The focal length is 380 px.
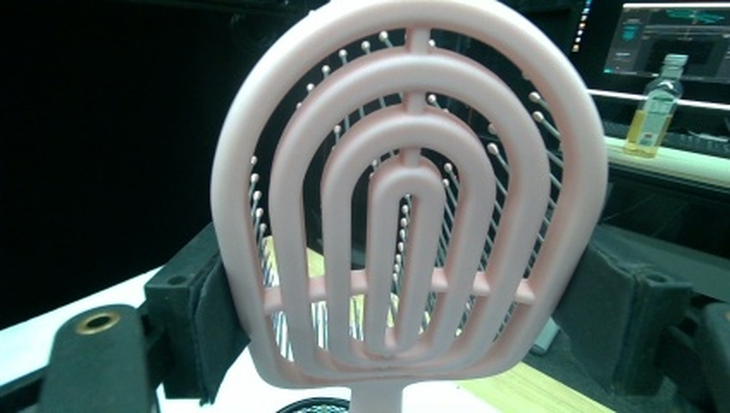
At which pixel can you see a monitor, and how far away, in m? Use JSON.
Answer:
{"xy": [677, 42], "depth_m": 1.144}

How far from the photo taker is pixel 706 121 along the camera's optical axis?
3.813 ft

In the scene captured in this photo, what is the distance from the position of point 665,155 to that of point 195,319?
1.254 meters

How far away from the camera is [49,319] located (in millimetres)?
408

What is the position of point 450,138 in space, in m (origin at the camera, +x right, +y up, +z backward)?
(0.015, 0.012, -0.066)

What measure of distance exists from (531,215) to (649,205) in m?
1.678

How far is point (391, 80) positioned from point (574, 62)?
1520 mm

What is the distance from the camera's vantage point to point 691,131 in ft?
3.904

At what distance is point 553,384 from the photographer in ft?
1.323

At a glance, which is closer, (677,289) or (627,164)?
(677,289)

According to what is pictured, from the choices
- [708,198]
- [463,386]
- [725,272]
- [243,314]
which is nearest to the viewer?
[243,314]

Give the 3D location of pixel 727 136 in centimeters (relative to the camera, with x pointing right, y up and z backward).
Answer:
(112.0, 21.4, -114.9)

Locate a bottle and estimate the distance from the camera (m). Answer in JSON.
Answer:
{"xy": [655, 107], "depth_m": 0.932}

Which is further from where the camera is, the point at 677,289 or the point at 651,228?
the point at 651,228

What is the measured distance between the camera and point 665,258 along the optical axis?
1.342 metres

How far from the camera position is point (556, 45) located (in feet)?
4.260

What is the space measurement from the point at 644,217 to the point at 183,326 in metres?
1.730

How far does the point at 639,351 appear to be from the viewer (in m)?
0.068

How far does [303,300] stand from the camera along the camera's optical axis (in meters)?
0.079
